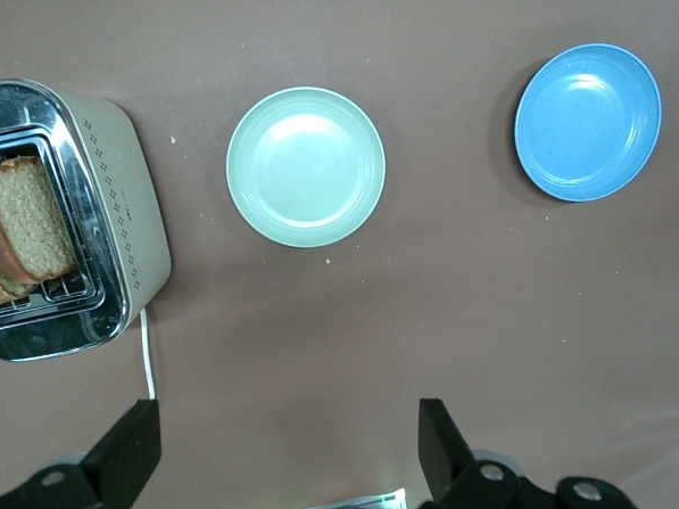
<question>In the wrist camera image, what side-to-side and up-down translation aligns the tool tip with the toaster?</question>
<answer>0.198 meters left; 0.132 meters up</answer>
<question>How far forward must the end effector still travel before its fingertips draw level with the slice near (17, 216)?</question>
<answer>about 0.199 meters</answer>
<question>Say whether I should move up or down, in my camera's view, to point at the slice near (17, 216).</question>
<answer>up</answer>
<question>Distance from the jaw tips to the toaster along the approach axis?</question>
<answer>about 0.234 meters</answer>
<question>How far should the hand move laterally to line up with the slice near (17, 216)?</question>
<answer>0.236 meters left</answer>
